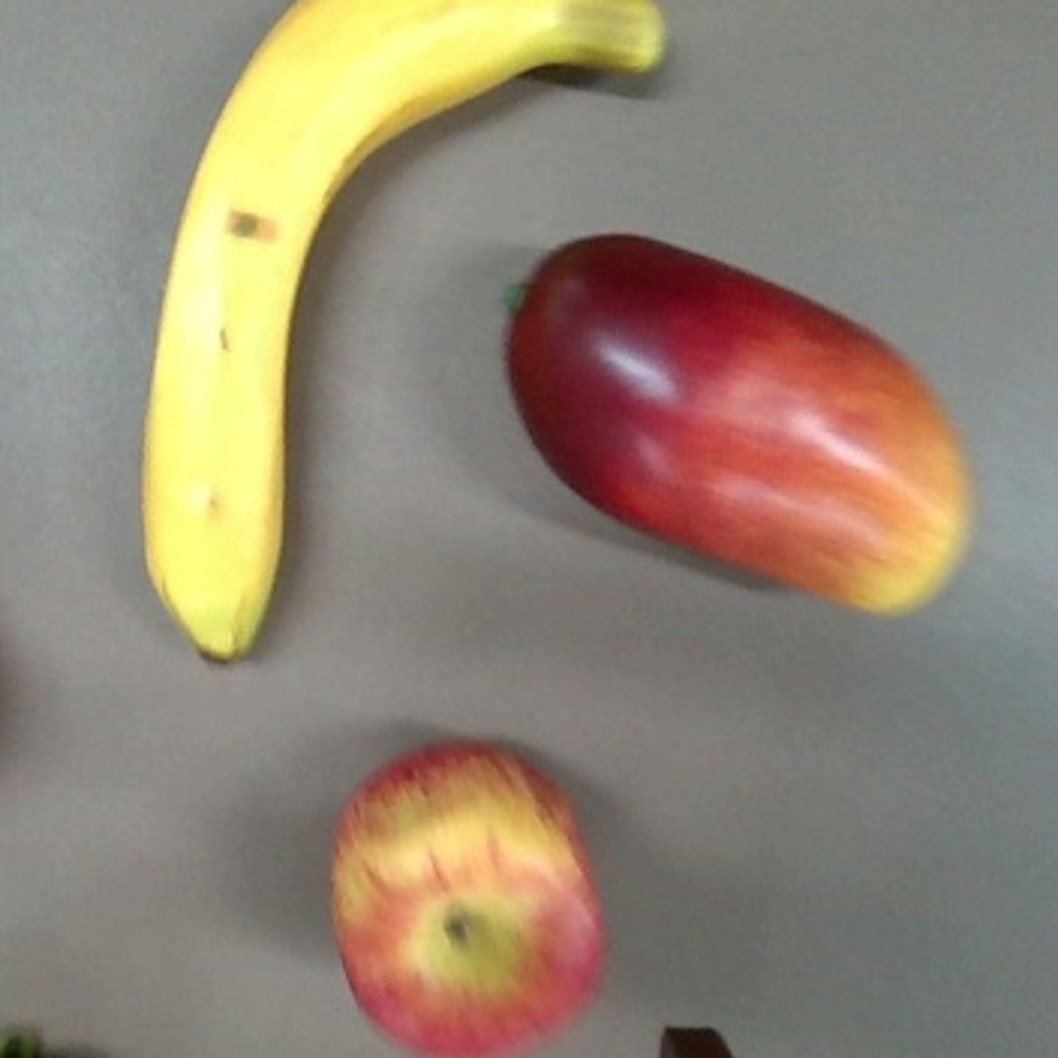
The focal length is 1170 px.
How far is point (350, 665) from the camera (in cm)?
32.0
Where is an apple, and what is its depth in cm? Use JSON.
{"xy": [470, 924], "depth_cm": 26.7}
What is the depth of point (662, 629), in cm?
31.7
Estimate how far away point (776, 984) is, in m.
0.331
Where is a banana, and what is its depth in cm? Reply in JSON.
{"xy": [428, 22], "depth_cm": 26.5}
